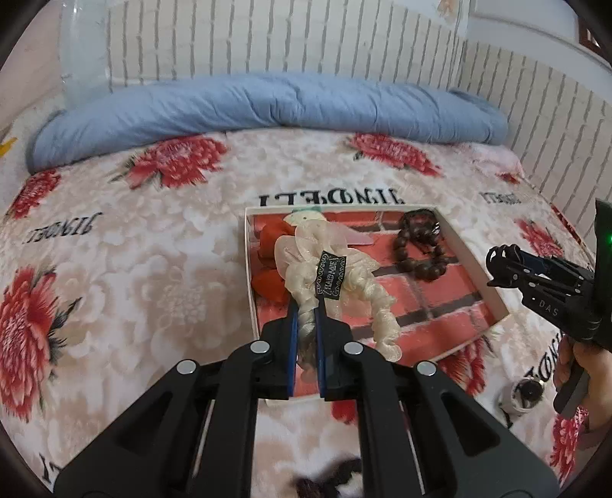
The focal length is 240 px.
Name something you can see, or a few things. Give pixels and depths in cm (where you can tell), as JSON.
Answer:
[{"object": "brown bead bracelet", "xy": [420, 261]}, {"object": "cream ruffled scrunchie", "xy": [301, 268], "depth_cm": 13.1}, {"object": "red scrunchie", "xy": [267, 285], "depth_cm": 23.0}, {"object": "white-rimmed tray", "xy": [249, 276], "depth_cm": 23.4}]

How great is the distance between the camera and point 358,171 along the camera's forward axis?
19.12 inches

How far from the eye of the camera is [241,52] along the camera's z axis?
0.723 metres

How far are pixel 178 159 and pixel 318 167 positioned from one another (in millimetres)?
316

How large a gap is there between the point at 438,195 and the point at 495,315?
287 mm

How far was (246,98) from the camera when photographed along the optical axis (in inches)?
21.57

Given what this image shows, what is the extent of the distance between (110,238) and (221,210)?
19.5 centimetres

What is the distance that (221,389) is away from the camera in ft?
0.175

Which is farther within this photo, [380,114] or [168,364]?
[380,114]

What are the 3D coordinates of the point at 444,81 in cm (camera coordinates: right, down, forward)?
(81.9, -95.9, 97.3)

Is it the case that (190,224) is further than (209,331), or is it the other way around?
(190,224)

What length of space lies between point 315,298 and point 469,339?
0.258m

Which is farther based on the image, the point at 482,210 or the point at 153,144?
the point at 153,144

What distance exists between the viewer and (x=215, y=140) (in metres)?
0.548

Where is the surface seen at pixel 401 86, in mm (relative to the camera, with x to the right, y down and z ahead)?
(387, -641, 750)

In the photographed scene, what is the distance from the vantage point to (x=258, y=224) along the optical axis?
32.2 cm

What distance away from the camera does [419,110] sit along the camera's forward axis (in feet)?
2.236

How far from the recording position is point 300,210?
0.318 m
